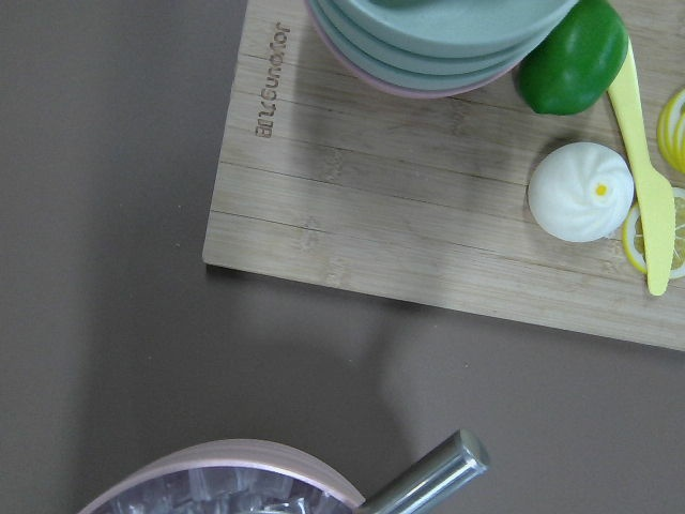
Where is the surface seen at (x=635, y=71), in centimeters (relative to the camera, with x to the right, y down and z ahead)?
(18.3, -11.6, 31.0)

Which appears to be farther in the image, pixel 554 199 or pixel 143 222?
pixel 143 222

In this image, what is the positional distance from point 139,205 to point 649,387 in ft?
1.190

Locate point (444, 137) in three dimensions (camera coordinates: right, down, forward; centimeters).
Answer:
(6.3, -7.4, 31.0)

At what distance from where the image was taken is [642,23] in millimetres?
316

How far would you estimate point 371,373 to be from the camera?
1.090 feet

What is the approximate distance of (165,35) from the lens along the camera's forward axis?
31.8 cm

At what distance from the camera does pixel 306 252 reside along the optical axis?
1.023 feet

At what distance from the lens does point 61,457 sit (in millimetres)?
331

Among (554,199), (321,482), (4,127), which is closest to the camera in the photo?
(321,482)

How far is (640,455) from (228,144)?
346 millimetres

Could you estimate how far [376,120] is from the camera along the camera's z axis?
1.011ft

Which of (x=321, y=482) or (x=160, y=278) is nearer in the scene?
(x=321, y=482)

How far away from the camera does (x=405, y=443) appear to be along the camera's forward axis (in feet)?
1.100

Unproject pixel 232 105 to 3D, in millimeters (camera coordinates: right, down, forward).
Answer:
(-69, -93, 306)

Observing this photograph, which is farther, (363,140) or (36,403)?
(36,403)

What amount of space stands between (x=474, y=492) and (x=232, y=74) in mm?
322

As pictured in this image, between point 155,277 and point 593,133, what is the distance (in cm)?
29.7

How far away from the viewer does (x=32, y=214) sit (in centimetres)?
32.2

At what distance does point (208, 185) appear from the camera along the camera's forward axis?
0.323 metres

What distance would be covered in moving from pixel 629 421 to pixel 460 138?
0.225 meters

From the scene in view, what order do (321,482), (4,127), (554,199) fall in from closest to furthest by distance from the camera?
(321,482) < (554,199) < (4,127)

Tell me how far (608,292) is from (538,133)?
11.2 cm
